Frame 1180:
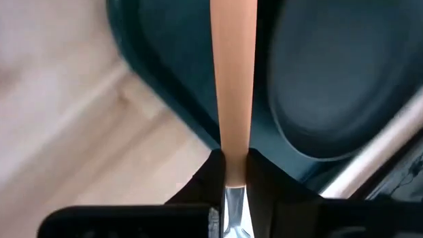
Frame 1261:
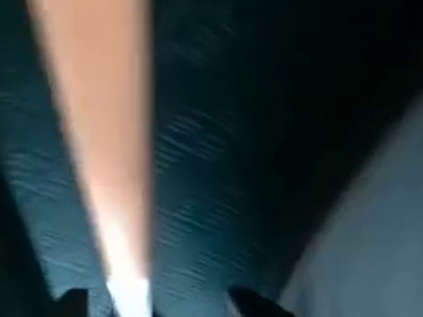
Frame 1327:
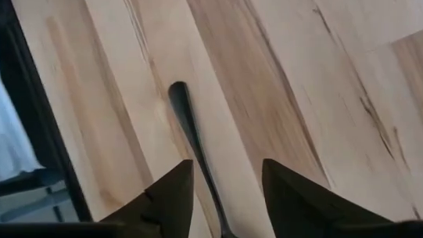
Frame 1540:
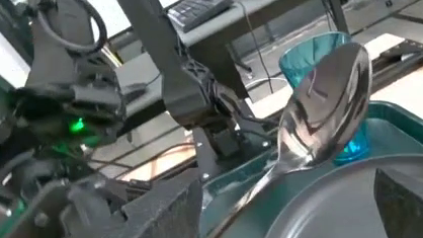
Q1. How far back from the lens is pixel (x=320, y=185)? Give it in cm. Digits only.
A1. 35.5

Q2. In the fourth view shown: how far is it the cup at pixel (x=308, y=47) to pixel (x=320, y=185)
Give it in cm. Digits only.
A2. 17.4

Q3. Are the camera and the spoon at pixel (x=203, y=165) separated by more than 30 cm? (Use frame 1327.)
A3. no

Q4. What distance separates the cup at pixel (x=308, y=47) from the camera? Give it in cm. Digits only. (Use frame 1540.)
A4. 40.7

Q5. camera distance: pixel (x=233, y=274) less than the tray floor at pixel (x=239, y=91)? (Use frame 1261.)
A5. no

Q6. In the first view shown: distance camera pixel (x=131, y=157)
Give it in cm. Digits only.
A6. 20.5

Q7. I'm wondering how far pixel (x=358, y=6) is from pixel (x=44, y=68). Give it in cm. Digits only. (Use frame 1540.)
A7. 375.1

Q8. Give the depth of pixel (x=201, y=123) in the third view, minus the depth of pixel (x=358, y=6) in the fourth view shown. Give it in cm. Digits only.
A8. -319.8

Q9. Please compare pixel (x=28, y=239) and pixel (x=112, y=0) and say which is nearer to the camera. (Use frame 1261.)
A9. pixel (x=112, y=0)

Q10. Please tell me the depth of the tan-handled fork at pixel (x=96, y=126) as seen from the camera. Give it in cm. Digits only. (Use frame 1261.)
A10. 11.4

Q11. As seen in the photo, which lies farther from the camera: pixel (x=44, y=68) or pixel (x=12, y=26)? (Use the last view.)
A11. pixel (x=12, y=26)

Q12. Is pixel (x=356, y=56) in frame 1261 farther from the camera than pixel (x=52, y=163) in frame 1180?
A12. no

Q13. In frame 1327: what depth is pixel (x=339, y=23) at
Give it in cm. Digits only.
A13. 15.1

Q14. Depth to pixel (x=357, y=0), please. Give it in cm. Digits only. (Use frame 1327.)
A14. 14.6

